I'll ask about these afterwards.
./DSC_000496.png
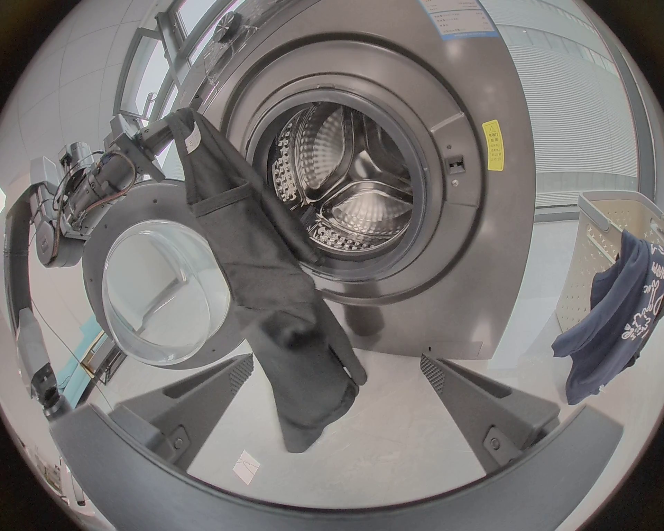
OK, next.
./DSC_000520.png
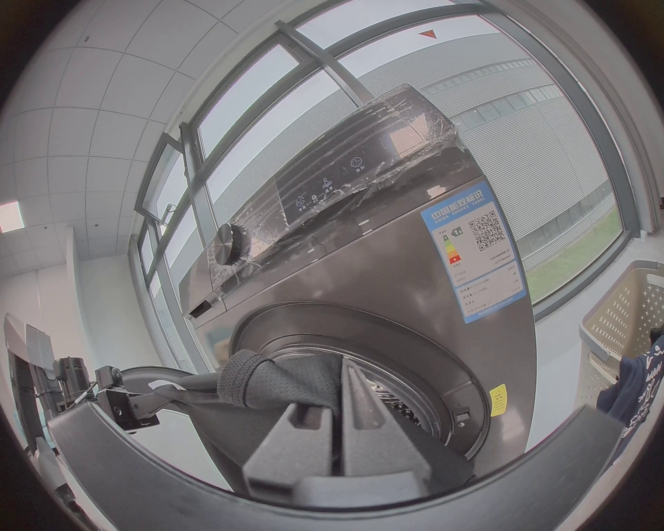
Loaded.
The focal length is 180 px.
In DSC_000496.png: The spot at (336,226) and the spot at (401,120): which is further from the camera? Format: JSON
{"answer": "spot at (336,226)"}

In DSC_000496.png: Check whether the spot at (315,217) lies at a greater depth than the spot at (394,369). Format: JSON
{"answer": true}

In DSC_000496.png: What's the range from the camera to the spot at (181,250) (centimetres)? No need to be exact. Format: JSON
{"answer_cm": 29}

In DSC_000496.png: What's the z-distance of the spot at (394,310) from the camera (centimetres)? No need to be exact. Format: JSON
{"answer_cm": 35}

